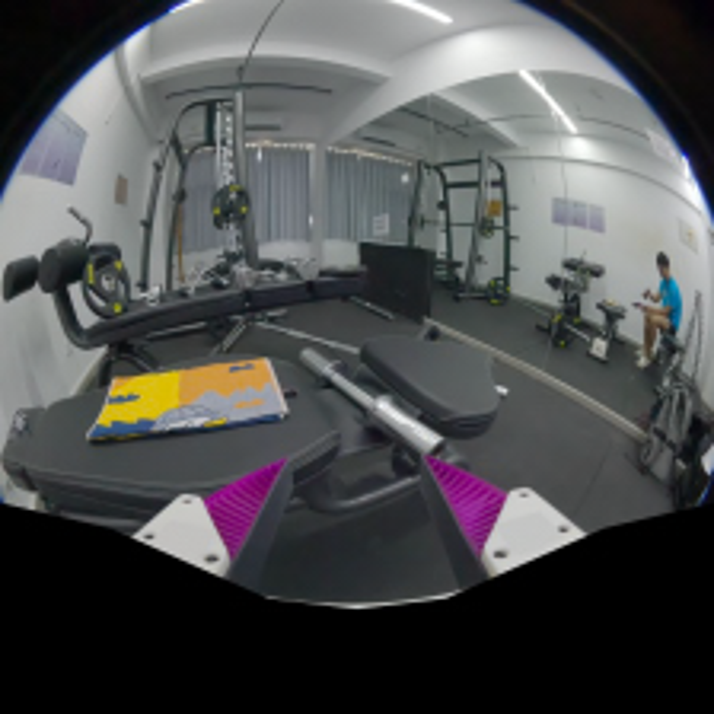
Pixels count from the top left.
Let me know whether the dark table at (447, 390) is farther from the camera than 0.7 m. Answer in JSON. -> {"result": false}
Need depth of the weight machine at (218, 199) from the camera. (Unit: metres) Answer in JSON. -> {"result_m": 1.772}
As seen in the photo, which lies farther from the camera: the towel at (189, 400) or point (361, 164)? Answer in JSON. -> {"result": "point (361, 164)"}
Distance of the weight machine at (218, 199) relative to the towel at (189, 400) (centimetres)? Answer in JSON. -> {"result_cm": 209.4}
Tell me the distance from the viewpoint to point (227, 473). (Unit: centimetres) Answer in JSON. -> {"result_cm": 28.0}
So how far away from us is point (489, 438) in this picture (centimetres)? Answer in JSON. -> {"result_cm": 111.8}
